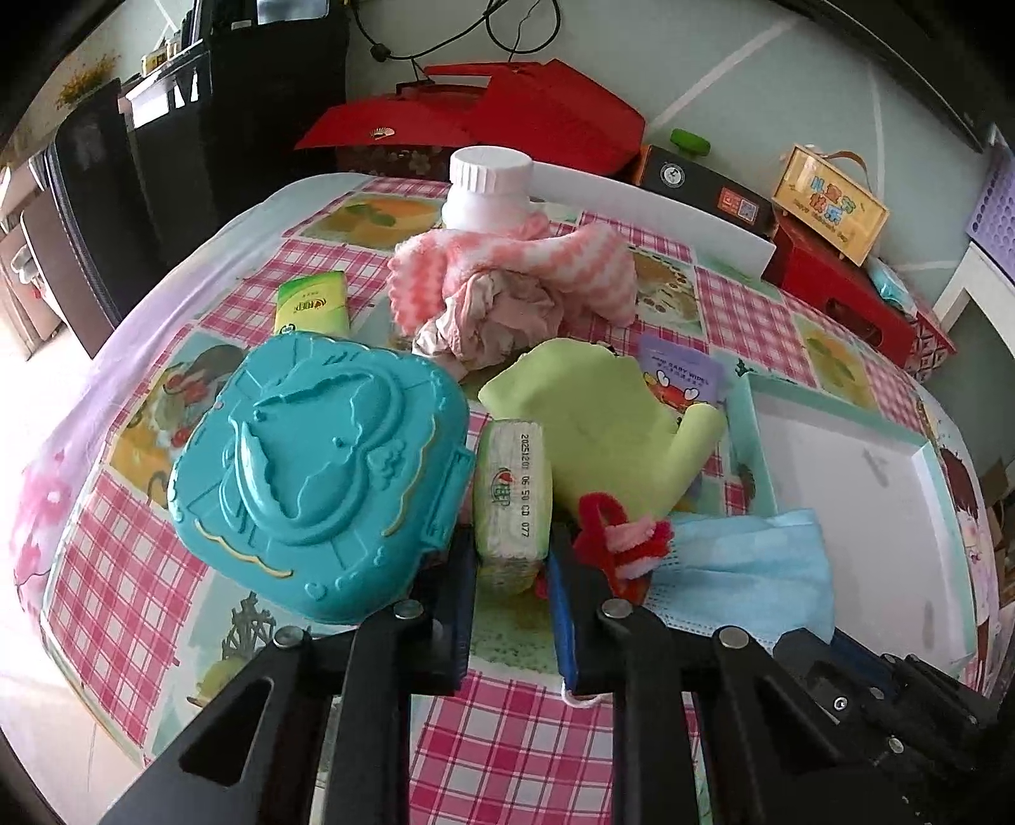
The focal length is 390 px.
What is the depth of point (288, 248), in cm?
27.0
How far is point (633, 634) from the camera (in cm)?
6.8
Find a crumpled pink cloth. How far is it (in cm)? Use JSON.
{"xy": [488, 318], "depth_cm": 18.1}
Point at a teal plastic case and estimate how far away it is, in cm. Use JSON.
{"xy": [317, 470], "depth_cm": 8.3}
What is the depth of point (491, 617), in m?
0.148
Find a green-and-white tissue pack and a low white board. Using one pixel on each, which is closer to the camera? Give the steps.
Green-and-white tissue pack: pixel (510, 495), depth ≈ 11.2 cm
Low white board: pixel (666, 216), depth ≈ 37.5 cm
Depths: 11.2 < 37.5
Answer: green-and-white tissue pack
